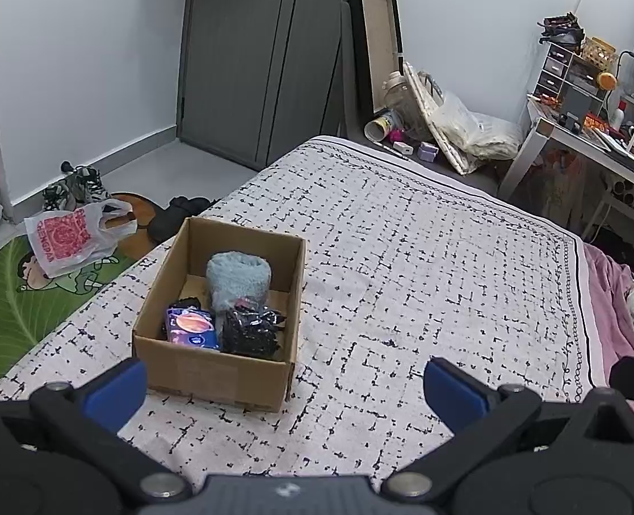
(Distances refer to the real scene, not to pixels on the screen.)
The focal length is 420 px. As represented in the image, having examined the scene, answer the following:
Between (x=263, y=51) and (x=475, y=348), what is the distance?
4.676ft

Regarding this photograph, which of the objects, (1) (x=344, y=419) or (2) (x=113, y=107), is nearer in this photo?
(1) (x=344, y=419)

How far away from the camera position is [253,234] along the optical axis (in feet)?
1.724

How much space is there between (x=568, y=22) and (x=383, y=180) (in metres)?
0.818

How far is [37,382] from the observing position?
0.374 metres

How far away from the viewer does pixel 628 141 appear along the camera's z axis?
37.21 inches

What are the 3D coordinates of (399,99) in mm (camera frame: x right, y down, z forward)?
(248, -466, 1181)

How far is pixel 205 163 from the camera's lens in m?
1.782

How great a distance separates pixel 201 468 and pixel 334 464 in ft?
0.449

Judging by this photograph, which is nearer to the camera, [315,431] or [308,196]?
[315,431]

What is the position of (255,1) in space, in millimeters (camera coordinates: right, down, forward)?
(-224, -996, 1418)

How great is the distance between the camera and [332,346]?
1.735 ft

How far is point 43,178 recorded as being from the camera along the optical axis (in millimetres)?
1273

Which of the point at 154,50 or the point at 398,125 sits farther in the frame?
the point at 154,50

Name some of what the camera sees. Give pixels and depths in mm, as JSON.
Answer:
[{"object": "bedspread", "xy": [406, 279], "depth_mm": 650}, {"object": "cardboard box", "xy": [212, 369], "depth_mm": 382}]

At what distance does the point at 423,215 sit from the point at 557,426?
30.19 inches

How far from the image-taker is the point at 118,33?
128.4 cm

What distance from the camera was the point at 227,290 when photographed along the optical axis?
1.542 feet
